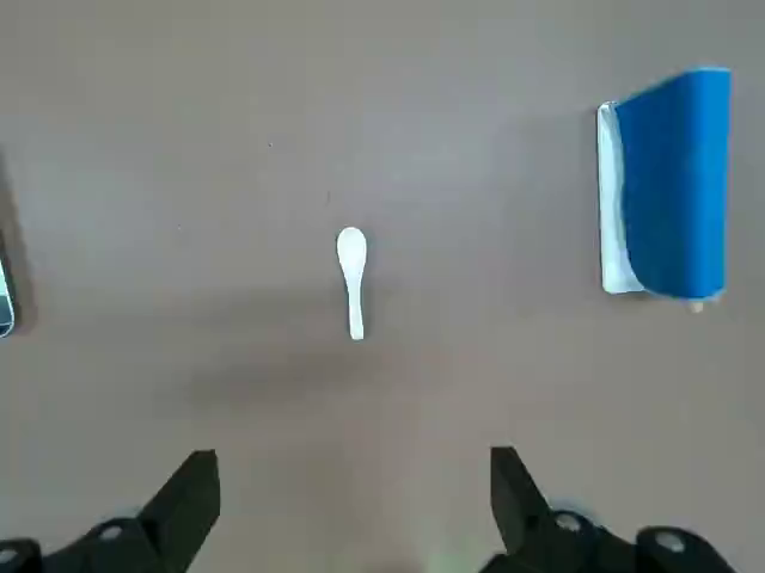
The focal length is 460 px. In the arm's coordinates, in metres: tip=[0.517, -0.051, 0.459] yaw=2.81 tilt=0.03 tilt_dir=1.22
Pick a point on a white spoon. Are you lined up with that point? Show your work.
White spoon: at (352, 244)
Going straight down, the gripper lands at: (378, 280)
Gap right in the picture ≈ -0.034 m
Gap up in the picture ≈ 0.049 m
Picture right, in the arm's axes = (cos(yaw), sin(yaw)) = (cos(2.81), sin(2.81)) = (-0.946, 0.326)
Picture up, in the arm's axes = (-sin(yaw), cos(yaw)) = (-0.326, -0.946)
Move = gap right × picture right + gap up × picture up = -0.034 × (-0.946, 0.326) + 0.049 × (-0.326, -0.946) = (0.016, -0.057) m
Target = tip + move = (0.517, -0.051) + (0.016, -0.057) = (0.533, -0.108) m
Length of the move = √(0.016² + (-0.057)²) = 0.059 m
Lined up (within 0.02 m)? 0.059 ≥ 0.02, so no
